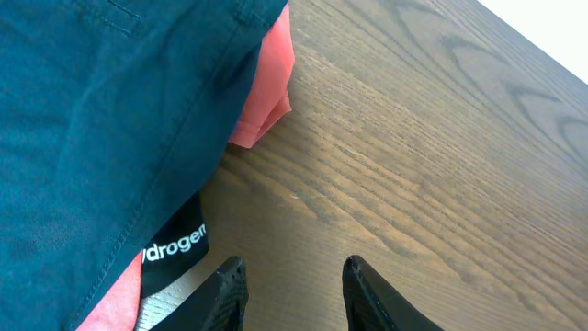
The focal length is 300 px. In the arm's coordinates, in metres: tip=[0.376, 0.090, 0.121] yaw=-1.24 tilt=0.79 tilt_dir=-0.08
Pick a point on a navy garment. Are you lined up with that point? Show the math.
Navy garment: at (127, 72)
Spot straight below the gripper: (226, 254)
Gap right in the picture ≈ -0.071 m
Gap up in the picture ≈ 0.104 m
Picture right, in the arm's axes = (cos(yaw), sin(yaw)) = (cos(-1.24), sin(-1.24)) = (0.325, -0.946)
Picture up, in the arm's axes = (-sin(yaw), cos(yaw)) = (0.946, 0.325)
Move = gap right × picture right + gap up × picture up = -0.071 × (0.325, -0.946) + 0.104 × (0.946, 0.325) = (0.075, 0.101) m
Goal = tip + move = (0.376, 0.090) + (0.075, 0.101) = (0.451, 0.191) m
Distance to move = √(0.075² + 0.101²) = 0.126 m
Lined up (within 0.02 m)? 0.126 ≥ 0.02, so no
